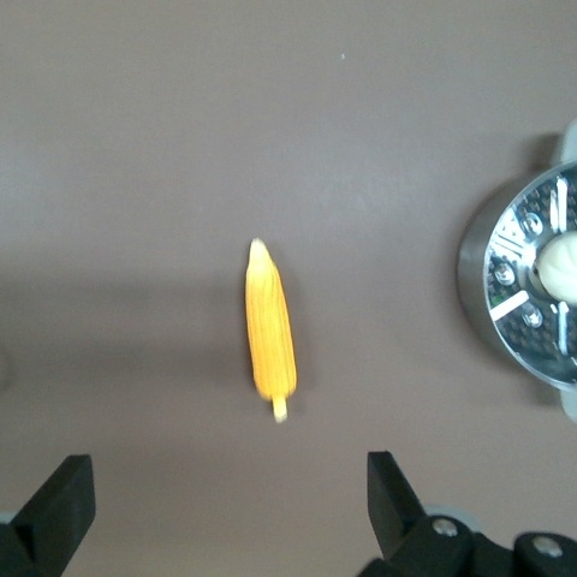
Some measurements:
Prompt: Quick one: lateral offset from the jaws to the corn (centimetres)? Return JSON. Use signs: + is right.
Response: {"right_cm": 2.5}

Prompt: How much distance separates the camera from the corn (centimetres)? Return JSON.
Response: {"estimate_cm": 52.3}

